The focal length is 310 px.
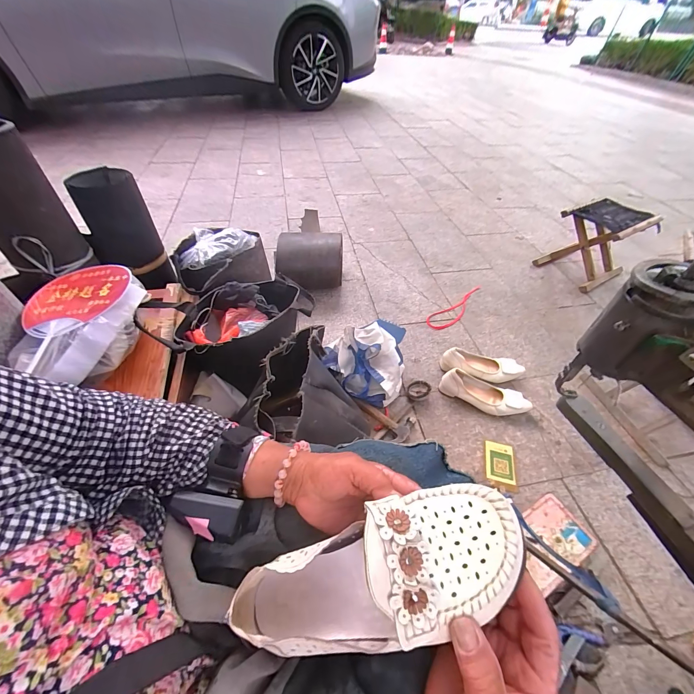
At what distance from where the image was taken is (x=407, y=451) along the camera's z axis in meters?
0.38

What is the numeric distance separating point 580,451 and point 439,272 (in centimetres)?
78.7

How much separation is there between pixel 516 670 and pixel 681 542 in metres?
0.20

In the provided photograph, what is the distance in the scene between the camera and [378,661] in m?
0.25

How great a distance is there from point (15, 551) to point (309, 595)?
204 mm

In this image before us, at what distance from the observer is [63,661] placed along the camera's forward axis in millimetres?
181

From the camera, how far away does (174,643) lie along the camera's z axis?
0.23m

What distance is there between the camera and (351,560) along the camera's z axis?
245 mm

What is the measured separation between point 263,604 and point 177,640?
0.07 metres

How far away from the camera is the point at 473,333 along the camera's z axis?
1060mm

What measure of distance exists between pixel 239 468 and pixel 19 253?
2.596ft

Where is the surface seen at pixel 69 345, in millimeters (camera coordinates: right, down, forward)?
(-504, -3, 563)

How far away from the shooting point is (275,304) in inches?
35.16

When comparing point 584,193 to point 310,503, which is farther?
point 584,193

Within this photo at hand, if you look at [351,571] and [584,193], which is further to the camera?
[584,193]

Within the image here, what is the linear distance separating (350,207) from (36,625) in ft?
5.93

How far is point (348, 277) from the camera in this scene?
4.172 ft

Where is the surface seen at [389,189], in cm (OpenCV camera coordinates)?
(25.2, -94.4, 185.3)

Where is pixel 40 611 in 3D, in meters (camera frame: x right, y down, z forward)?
(-0.172, 0.148, 0.174)

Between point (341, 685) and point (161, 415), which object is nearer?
point (341, 685)

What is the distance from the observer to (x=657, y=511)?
28.7 centimetres

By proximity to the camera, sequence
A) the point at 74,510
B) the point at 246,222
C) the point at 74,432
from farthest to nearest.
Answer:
the point at 246,222, the point at 74,432, the point at 74,510

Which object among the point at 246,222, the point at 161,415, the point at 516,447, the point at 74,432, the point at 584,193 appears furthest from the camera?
the point at 584,193
